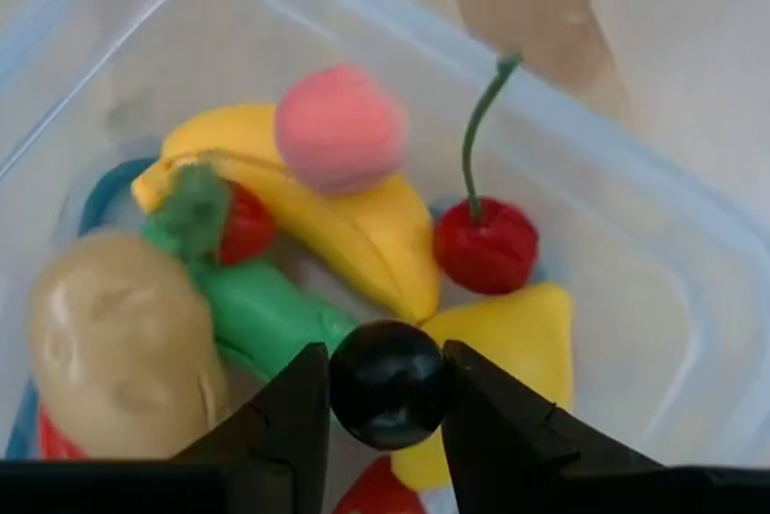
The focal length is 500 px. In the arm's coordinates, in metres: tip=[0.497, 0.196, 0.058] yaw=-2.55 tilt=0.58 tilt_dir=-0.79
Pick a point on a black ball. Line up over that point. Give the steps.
Black ball: pixel (392, 380)
Where the gripper would land: (387, 365)
Gap right in the picture: about 0.001 m
Gap up in the picture: about -0.003 m
Picture right, in the arm's axes = (cos(yaw), sin(yaw)) = (cos(-2.55), sin(-2.55)) = (-0.830, -0.558)
Picture up, in the arm's axes = (-sin(yaw), cos(yaw)) = (0.558, -0.830)
Move = gap right * picture right + gap up * picture up = 0.001 * (-0.830, -0.558) + (-0.003) * (0.558, -0.830) = (-0.003, 0.002) m
New position = tip + move = (0.497, 0.196) + (-0.003, 0.002) = (0.494, 0.198) m
Length of the move = sqrt((-0.003)^2 + 0.002^2) = 0.004 m
Lined up already (within 0.02 m)? 0.004 < 0.02, so yes
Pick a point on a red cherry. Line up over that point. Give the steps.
Red cherry: pixel (487, 249)
Where the gripper would land: (387, 365)
Gap right in the picture: about 0.025 m
Gap up in the picture: about 0.028 m
Picture right, in the arm's axes = (cos(yaw), sin(yaw)) = (cos(-2.55), sin(-2.55)) = (-0.830, -0.558)
Picture up, in the arm's axes = (-sin(yaw), cos(yaw)) = (0.558, -0.830)
Move = gap right * picture right + gap up * picture up = 0.025 * (-0.830, -0.558) + 0.028 * (0.558, -0.830) = (-0.005, -0.037) m
New position = tip + move = (0.497, 0.196) + (-0.005, -0.037) = (0.492, 0.159) m
Length of the move = sqrt((-0.005)^2 + (-0.037)^2) = 0.037 m
Lined up already (within 0.02 m)? 0.037 >= 0.02, so no
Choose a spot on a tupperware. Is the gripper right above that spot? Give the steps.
Tupperware: pixel (101, 69)
Where the gripper would land: (387, 365)
Gap right in the picture: about -0.112 m
Gap up in the picture: about 0.117 m
Picture right, in the arm's axes = (cos(yaw), sin(yaw)) = (cos(-2.55), sin(-2.55)) = (-0.830, -0.558)
Picture up, in the arm's axes = (-sin(yaw), cos(yaw)) = (0.558, -0.830)
Move = gap right * picture right + gap up * picture up = -0.112 * (-0.830, -0.558) + 0.117 * (0.558, -0.830) = (0.158, -0.035) m
New position = tip + move = (0.497, 0.196) + (0.158, -0.035) = (0.655, 0.161) m
Length of the move = sqrt(0.158^2 + (-0.035)^2) = 0.162 m
Lined up (within 0.02 m)? 0.162 >= 0.02, so no
